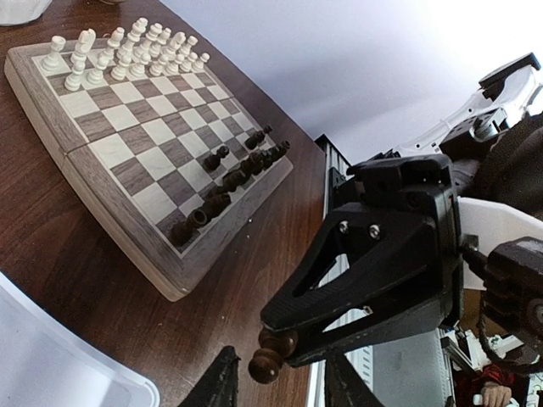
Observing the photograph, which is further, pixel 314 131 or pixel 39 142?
pixel 314 131

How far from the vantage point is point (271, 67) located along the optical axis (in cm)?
59.4

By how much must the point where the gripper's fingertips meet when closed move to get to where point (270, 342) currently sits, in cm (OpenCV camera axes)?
(-0.5, -0.1, 1.2)

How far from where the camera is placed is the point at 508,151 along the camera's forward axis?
0.134 meters

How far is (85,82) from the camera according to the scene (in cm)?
21.1

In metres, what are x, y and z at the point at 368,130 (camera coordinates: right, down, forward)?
(0.218, -0.200, 0.655)

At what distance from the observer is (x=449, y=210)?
116mm

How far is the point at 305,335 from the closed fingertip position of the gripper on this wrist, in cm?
2.6

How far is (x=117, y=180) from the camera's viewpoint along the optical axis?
19.8 centimetres

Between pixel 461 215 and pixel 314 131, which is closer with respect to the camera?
pixel 461 215

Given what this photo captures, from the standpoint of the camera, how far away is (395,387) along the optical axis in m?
0.366

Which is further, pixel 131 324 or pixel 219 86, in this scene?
pixel 219 86

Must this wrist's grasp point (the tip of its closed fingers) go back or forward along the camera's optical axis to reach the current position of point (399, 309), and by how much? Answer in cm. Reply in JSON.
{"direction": "forward", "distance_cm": 2.2}

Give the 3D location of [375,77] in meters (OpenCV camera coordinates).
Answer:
(0.217, -0.304, 0.572)

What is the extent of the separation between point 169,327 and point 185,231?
76 mm

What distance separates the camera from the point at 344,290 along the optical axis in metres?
0.107

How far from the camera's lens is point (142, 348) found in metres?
0.172

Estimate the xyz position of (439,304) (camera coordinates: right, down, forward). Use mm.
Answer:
(79, 45, 120)

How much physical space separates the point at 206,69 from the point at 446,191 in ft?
1.297

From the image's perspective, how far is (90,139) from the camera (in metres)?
0.192

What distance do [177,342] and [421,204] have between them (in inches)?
7.52

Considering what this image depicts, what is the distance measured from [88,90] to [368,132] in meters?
0.605

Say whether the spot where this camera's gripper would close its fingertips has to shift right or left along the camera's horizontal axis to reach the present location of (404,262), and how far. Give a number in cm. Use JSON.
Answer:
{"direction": "right", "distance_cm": 5.1}

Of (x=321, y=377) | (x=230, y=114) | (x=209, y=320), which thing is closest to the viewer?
(x=209, y=320)

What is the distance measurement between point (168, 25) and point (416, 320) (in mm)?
592

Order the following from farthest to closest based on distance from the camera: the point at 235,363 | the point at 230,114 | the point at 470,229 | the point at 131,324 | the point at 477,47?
the point at 477,47
the point at 230,114
the point at 131,324
the point at 470,229
the point at 235,363
